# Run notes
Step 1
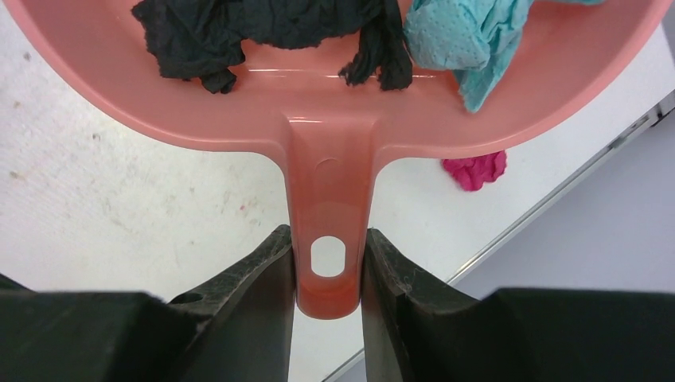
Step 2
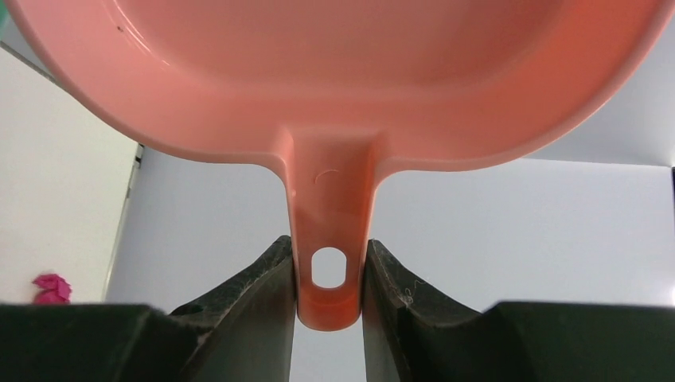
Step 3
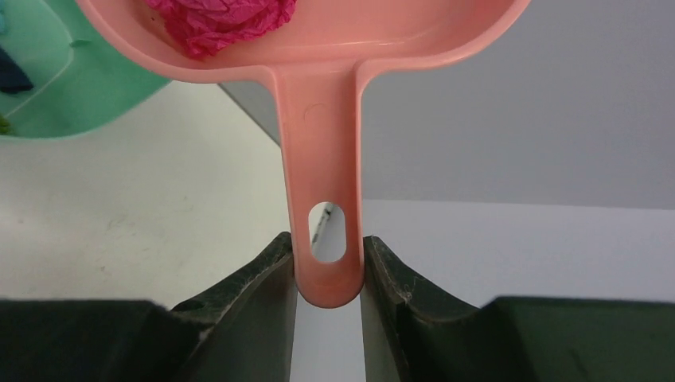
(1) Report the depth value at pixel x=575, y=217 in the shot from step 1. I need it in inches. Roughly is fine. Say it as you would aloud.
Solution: seventeen inches
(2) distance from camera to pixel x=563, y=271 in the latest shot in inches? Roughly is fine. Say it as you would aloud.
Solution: nineteen inches
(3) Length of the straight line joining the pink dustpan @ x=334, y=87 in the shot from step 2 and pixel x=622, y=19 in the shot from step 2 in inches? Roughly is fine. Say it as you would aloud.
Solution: three inches
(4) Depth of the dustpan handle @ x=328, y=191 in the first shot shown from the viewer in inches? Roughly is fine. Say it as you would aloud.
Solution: four inches
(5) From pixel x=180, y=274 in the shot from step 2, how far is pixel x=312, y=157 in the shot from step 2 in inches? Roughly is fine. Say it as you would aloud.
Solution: twenty-two inches
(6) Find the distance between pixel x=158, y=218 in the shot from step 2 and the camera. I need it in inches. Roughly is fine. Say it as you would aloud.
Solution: twenty-four inches
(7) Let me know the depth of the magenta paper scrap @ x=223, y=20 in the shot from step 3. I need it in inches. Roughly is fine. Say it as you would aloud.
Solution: five inches
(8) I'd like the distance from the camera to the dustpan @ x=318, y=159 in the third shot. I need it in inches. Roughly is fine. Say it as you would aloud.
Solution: five inches
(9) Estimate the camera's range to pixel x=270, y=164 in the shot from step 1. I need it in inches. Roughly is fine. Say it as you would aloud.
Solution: fourteen inches
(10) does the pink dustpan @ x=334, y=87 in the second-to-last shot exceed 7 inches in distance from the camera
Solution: nope
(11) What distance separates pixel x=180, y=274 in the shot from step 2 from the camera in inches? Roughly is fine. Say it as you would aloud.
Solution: twenty-three inches
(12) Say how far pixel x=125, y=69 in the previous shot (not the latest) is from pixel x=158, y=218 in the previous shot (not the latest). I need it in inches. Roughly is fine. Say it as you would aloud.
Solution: twenty-two inches
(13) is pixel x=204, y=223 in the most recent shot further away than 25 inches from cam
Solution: nope
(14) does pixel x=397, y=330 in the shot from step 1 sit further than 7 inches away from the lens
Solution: nope
